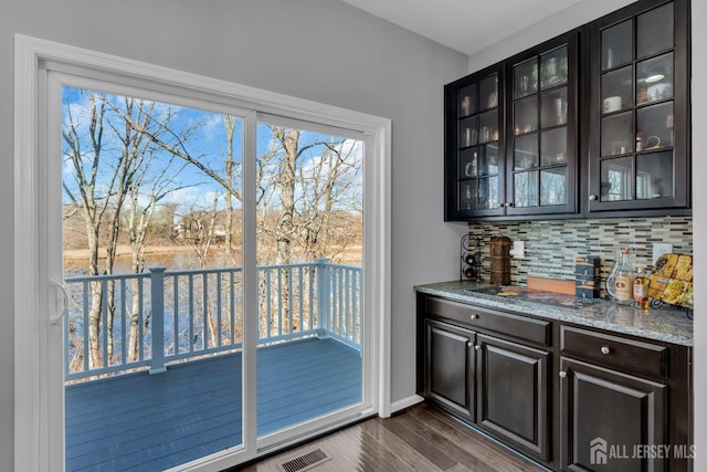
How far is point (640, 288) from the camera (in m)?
1.956
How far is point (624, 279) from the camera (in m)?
2.094
